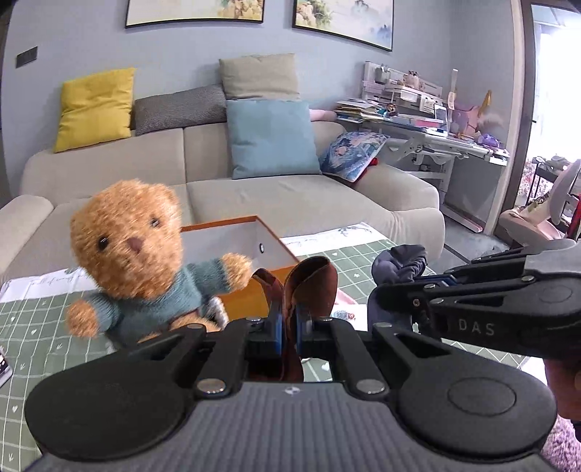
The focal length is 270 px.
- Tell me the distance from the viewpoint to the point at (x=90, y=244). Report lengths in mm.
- 180 millimeters
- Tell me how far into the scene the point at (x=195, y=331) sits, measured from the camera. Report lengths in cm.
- 8.6 centimeters
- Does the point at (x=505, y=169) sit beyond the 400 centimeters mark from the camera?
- nope
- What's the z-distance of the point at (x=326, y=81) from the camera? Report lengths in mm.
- 1462 millimeters
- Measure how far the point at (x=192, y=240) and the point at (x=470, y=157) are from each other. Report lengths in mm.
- 2217 millimeters
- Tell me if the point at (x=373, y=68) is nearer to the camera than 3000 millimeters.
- yep
